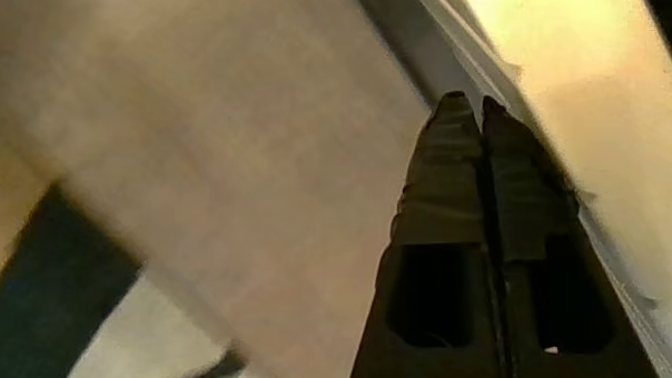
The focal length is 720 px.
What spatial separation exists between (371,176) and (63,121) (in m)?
0.221

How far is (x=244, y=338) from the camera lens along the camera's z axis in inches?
23.77

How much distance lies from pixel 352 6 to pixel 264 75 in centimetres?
7.9

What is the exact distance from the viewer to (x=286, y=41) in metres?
0.503

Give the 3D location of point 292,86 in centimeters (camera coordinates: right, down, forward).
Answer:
(-3.1, -7.4, 51.7)

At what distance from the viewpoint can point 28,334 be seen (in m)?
0.584

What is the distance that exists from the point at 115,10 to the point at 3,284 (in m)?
0.229

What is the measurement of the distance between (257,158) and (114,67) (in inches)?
4.60

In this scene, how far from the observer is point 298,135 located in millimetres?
533

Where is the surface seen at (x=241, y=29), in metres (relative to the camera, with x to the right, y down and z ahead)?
(-0.064, -0.110, 0.498)

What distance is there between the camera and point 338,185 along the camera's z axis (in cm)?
55.1

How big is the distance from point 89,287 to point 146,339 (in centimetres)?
6.3

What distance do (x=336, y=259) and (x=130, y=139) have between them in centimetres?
18.1

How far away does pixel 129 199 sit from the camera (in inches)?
21.47

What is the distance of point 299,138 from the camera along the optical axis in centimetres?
53.4

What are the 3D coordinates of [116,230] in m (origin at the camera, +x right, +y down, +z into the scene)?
(-0.163, 0.031, 0.555)

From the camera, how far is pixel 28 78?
0.503 meters

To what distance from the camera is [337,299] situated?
0.595 metres
